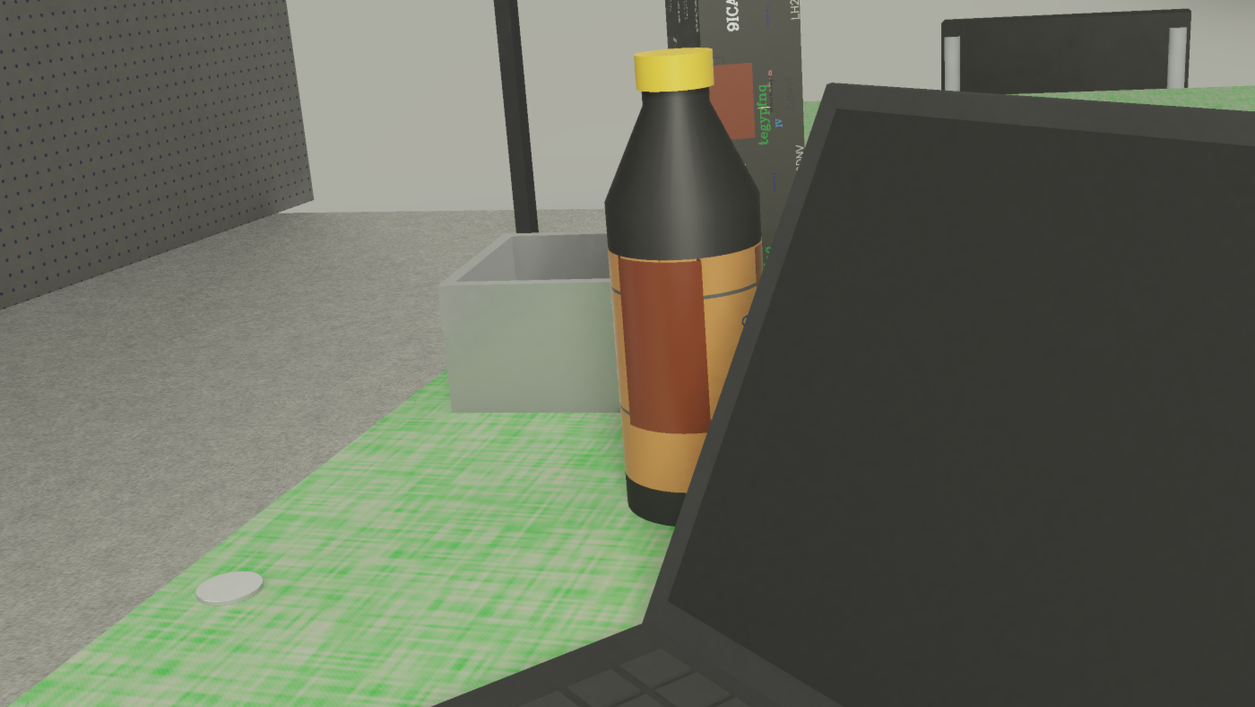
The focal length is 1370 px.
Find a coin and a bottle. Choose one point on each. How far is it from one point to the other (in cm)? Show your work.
Coin: at (229, 589), depth ≈ 52.0 cm
Bottle: at (677, 274), depth ≈ 51.7 cm
Gap across the image ≈ 20.7 cm
Depth gap = 52.0 − 51.7 = 0.3 cm
Total distance = √(gap across the image² + depth gap²) = √(20.7² + 0.3²) = 20.7 cm
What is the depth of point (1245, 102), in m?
1.51
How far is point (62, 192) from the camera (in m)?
4.76
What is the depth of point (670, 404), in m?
0.53
